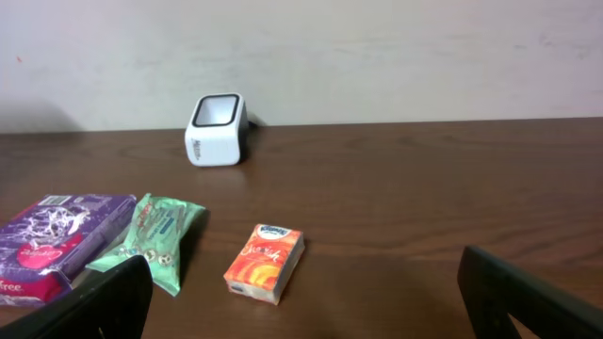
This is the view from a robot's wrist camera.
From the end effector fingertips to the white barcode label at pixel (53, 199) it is 384 millimeters.
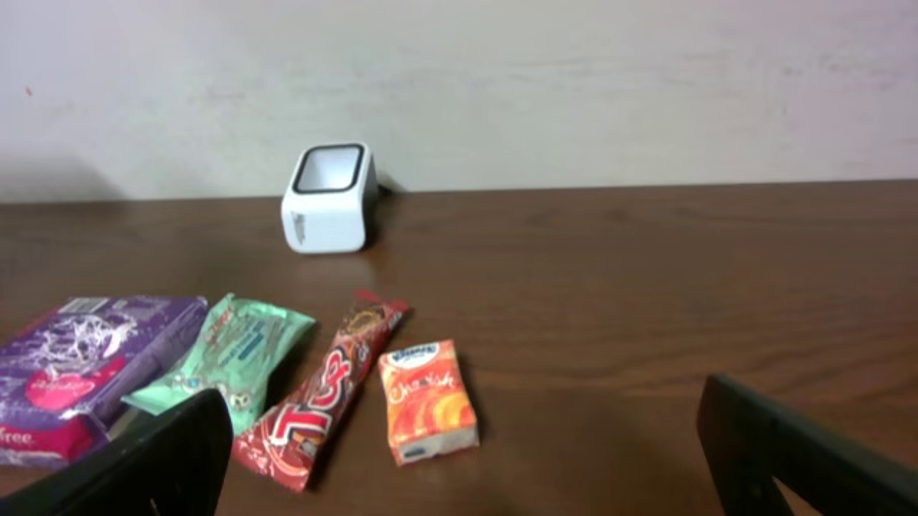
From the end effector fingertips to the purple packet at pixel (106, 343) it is 314 millimeters.
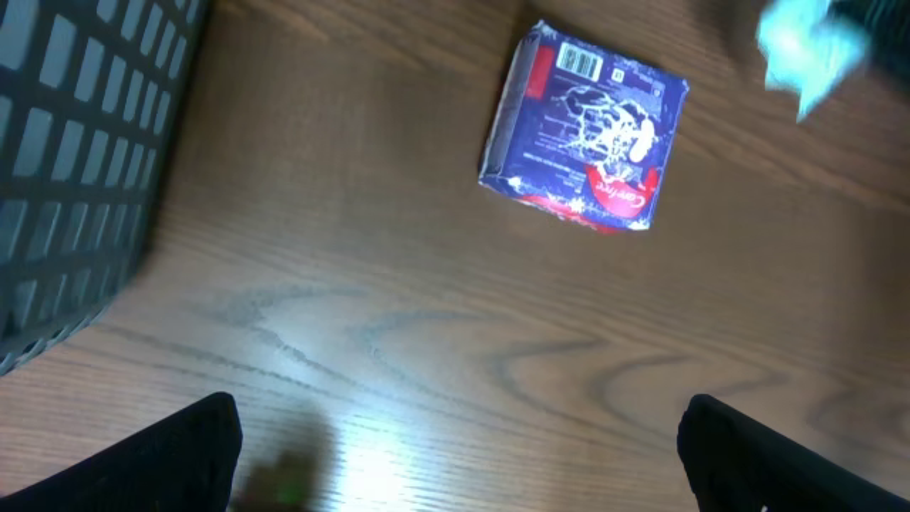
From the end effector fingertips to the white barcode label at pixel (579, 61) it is 302 millimeters.
